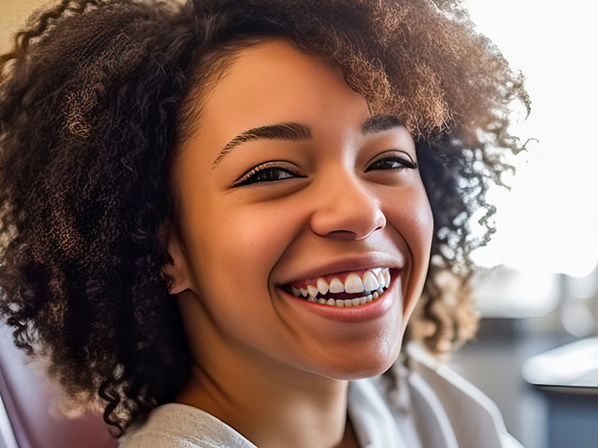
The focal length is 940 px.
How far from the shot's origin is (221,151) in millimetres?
718

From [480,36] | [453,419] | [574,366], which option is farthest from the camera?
[574,366]

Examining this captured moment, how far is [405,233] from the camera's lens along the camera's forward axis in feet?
2.45

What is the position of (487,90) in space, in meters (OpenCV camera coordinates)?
(0.18, -0.13, 0.88)

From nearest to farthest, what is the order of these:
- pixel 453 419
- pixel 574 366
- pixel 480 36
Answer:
pixel 480 36 → pixel 453 419 → pixel 574 366

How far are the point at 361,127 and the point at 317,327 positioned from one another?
0.52 feet

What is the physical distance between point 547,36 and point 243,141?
215 centimetres

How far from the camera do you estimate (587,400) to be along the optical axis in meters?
1.64

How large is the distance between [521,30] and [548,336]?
182 centimetres

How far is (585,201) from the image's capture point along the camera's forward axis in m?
2.83

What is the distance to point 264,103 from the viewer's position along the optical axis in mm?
718

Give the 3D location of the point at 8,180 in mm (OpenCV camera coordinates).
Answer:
(-242, -36, 794)

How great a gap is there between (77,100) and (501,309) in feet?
7.02

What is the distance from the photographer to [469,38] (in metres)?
0.83

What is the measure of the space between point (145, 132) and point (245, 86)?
9 cm

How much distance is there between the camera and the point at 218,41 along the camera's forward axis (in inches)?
29.8

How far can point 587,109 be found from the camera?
2724 millimetres

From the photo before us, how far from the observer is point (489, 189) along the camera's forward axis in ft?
3.33

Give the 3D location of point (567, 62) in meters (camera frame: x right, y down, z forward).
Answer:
(0.77, -0.47, 2.70)

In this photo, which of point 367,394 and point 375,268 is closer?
point 375,268

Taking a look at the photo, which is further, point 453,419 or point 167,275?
point 453,419

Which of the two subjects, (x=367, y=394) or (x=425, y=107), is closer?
(x=425, y=107)

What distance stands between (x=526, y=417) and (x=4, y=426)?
159 cm
